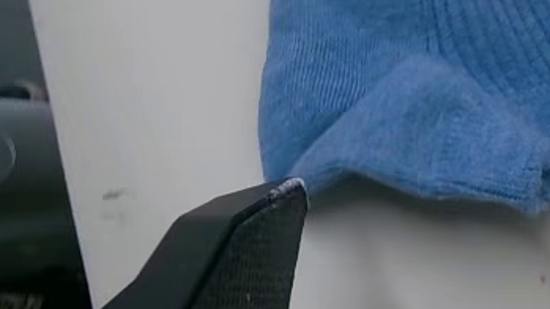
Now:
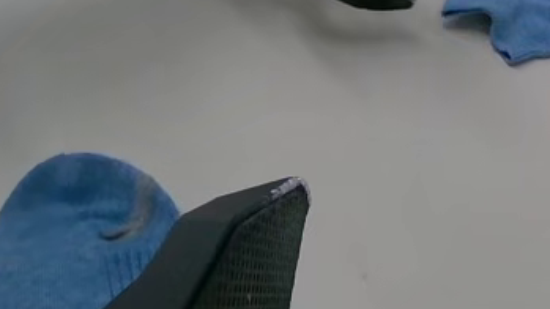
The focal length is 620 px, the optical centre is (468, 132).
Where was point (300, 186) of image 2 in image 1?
on the gripper
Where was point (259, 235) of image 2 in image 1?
on the gripper
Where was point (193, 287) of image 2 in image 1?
on the gripper
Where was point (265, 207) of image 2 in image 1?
on the gripper
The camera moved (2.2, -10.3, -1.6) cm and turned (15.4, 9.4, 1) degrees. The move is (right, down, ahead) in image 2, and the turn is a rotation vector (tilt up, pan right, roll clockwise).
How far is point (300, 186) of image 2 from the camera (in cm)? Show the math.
In image 1: it moves with the camera, so can't triangulate
Depth ≈ 10.0 cm
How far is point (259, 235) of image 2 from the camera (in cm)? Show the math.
In image 1: it moves with the camera, so can't triangulate
Depth ≈ 8.1 cm
